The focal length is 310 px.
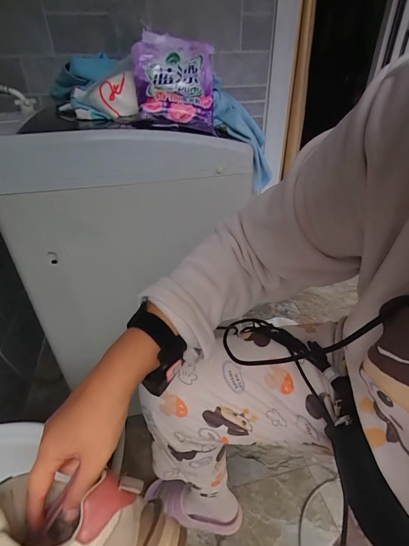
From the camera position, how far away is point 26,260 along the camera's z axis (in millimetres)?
592

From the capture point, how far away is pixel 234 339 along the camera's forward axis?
1.732 ft

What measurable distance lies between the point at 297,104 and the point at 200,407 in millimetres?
1184

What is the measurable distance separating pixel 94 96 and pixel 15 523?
0.625m

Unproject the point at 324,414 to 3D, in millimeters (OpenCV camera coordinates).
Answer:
(179, 212, 459)

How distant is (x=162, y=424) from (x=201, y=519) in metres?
0.445

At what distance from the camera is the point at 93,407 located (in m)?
0.280

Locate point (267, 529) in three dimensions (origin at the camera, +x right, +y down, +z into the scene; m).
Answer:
(0.158, 0.645, 0.769)

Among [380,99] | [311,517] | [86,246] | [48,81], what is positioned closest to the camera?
[380,99]

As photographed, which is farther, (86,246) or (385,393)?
(86,246)

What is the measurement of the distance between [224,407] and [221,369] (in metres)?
0.057

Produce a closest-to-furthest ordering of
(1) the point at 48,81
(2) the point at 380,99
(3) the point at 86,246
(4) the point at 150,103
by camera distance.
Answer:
(2) the point at 380,99
(4) the point at 150,103
(3) the point at 86,246
(1) the point at 48,81

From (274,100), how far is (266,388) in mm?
942

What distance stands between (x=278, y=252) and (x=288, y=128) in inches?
42.44

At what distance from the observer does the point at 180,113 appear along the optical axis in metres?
0.548

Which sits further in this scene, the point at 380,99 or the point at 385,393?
the point at 385,393

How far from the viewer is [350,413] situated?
1.238 ft

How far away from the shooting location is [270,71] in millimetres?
919

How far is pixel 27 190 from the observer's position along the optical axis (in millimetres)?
523

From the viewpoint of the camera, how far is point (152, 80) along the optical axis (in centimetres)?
55.6

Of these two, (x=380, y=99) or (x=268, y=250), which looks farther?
(x=268, y=250)

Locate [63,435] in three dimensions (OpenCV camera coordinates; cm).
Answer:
(-12.6, 14.5, 27.3)

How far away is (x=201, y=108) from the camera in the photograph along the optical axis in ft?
1.832
